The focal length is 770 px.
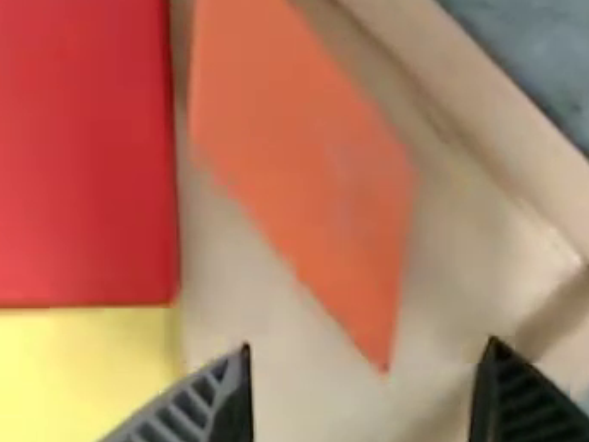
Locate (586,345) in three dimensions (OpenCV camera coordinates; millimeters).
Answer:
(47, 20, 121)

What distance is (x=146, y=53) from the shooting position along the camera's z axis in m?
0.12

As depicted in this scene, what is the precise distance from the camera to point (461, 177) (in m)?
0.12

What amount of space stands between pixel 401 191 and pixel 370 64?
2.0 cm

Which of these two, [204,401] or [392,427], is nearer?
[204,401]

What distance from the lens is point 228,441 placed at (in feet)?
0.35

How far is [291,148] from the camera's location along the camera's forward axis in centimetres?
11.6

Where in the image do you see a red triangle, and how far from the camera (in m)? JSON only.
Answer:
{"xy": [28, 134], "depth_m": 0.118}

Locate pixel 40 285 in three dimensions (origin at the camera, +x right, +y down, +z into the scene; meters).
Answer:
(-0.039, 0.010, 0.122)

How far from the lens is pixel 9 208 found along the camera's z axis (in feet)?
0.40

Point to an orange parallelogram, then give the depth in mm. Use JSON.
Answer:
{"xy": [302, 168], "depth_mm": 117}

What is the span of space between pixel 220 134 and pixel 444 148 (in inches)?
1.41

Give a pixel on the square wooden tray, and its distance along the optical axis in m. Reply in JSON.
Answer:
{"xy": [488, 100], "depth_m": 0.115}

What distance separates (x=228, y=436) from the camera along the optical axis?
0.353ft

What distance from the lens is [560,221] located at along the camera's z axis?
0.12 meters

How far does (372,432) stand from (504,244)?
1.59 inches

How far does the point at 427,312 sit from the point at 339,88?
1.62 inches

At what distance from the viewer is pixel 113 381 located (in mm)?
126
